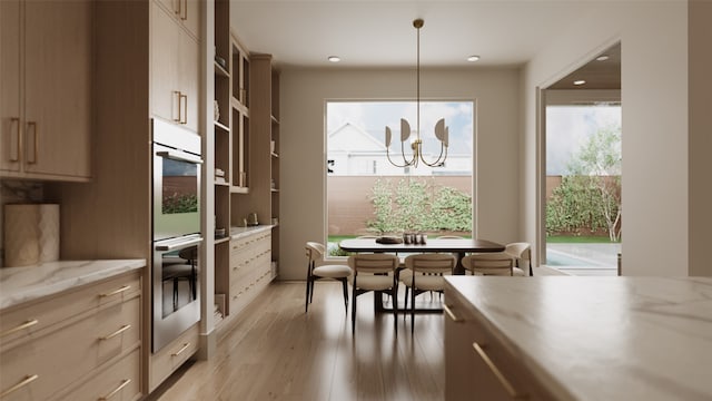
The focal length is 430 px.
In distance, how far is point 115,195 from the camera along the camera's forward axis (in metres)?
2.42

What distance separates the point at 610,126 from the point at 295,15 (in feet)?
13.2

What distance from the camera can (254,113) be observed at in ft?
19.0

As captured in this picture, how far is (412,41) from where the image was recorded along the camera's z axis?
534 centimetres

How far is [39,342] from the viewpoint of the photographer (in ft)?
5.37

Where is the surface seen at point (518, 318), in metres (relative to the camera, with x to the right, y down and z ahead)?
(0.40, 0.29, 1.06)

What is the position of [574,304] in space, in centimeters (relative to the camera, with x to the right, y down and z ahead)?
(61, 29, 121)

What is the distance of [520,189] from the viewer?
6.44 m

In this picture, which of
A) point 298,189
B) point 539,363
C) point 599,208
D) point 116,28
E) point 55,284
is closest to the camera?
point 539,363

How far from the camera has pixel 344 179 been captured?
676 cm

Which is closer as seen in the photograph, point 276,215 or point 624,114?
point 624,114

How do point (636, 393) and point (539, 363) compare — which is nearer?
point (636, 393)

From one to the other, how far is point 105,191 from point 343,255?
4537 millimetres

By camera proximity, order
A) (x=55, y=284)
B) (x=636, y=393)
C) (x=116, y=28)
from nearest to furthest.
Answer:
1. (x=636, y=393)
2. (x=55, y=284)
3. (x=116, y=28)

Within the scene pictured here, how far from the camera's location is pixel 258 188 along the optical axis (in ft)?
19.0

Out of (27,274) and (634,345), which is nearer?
(634,345)

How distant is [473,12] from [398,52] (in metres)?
1.37

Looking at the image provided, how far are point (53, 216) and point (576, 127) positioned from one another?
5732 mm

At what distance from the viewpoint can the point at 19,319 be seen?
1.54 metres

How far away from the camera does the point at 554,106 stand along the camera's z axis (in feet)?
19.2

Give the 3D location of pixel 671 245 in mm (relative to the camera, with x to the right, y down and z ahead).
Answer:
(2415, 345, 3305)

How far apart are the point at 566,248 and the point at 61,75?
572 cm

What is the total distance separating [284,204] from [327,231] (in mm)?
780
